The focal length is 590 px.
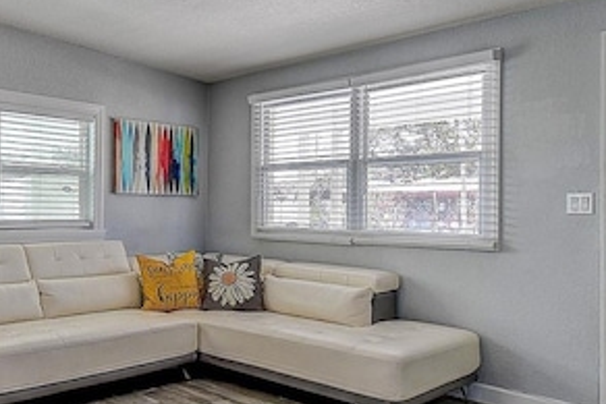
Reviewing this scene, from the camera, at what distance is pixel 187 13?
366 centimetres

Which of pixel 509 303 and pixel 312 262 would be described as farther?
pixel 312 262

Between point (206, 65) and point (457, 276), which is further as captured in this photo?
point (206, 65)

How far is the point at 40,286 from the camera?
3.67 m

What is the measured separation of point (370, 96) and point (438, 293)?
1.47 metres

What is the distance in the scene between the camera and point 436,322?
4155mm

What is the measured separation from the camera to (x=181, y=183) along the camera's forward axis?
516cm

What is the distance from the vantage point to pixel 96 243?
165 inches

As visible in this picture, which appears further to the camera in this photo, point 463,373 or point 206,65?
point 206,65

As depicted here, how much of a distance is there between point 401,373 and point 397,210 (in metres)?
1.46

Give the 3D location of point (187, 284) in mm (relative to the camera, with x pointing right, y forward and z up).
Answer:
(-858, 4240, -611)

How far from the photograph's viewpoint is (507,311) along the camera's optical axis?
155 inches

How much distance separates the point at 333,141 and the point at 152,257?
1.65 meters

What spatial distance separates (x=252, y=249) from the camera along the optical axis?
5115 mm

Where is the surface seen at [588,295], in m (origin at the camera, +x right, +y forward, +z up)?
(1.51, 3.72, -0.52)

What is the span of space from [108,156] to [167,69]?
100 centimetres

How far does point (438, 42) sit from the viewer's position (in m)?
4.22

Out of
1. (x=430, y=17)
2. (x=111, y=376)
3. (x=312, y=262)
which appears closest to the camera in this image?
(x=111, y=376)

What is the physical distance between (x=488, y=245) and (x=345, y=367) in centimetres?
125

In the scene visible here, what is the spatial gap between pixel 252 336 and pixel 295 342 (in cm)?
33

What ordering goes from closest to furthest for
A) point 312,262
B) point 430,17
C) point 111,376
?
1. point 111,376
2. point 430,17
3. point 312,262

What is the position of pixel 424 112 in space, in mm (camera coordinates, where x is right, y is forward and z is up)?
(762, 4280, 598)

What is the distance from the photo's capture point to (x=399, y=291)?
4306 mm
